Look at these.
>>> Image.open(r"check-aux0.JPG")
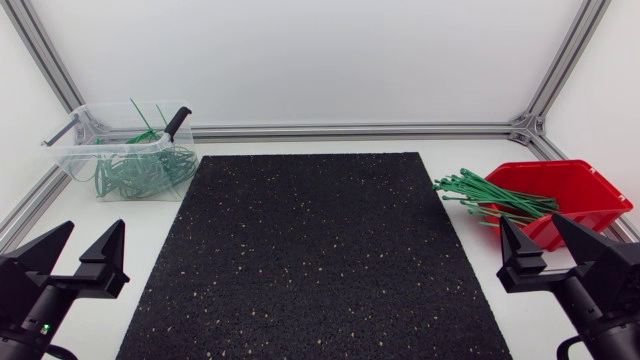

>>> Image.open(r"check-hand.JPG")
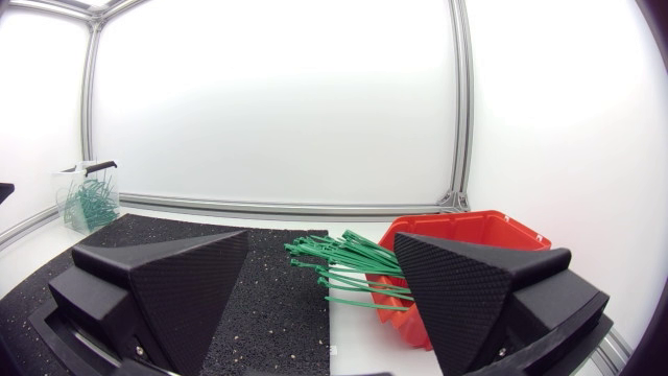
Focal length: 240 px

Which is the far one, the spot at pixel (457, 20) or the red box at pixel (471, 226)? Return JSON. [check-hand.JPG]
{"value": "spot at pixel (457, 20)"}
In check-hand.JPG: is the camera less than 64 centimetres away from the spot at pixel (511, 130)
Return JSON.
{"value": true}
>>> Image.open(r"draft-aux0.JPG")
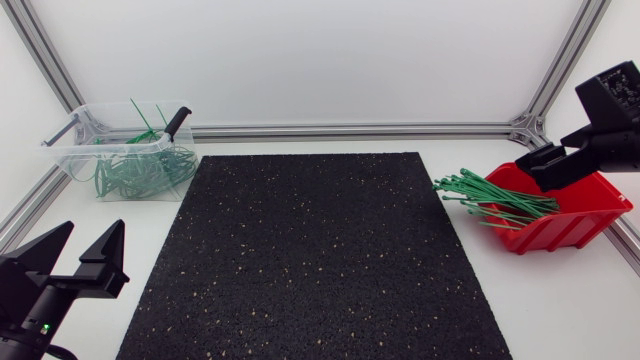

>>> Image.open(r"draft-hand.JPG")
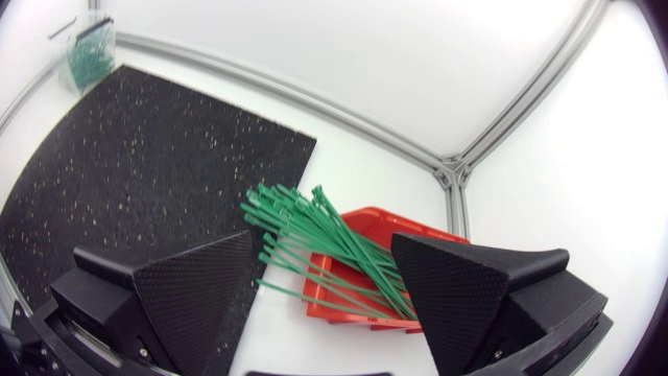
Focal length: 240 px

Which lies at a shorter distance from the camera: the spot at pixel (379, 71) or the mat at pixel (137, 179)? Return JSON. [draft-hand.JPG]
{"value": "mat at pixel (137, 179)"}
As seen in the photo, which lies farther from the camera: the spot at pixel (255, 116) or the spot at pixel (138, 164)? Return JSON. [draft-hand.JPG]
{"value": "spot at pixel (255, 116)"}
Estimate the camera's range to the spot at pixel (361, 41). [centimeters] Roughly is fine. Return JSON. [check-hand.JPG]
{"value_cm": 55}
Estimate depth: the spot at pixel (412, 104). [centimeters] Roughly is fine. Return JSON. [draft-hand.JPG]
{"value_cm": 51}
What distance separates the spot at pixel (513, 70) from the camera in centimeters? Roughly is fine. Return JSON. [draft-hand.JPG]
{"value_cm": 35}
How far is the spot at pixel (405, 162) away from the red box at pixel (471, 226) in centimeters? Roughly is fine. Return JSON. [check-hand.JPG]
{"value_cm": 33}
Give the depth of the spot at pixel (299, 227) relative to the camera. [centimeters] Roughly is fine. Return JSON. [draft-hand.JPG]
{"value_cm": 28}
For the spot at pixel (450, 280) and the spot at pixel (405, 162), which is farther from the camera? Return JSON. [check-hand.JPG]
{"value": "spot at pixel (405, 162)"}
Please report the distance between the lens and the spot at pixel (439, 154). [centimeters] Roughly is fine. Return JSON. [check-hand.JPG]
{"value_cm": 61}
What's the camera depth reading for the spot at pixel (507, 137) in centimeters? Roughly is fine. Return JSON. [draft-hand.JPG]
{"value_cm": 43}
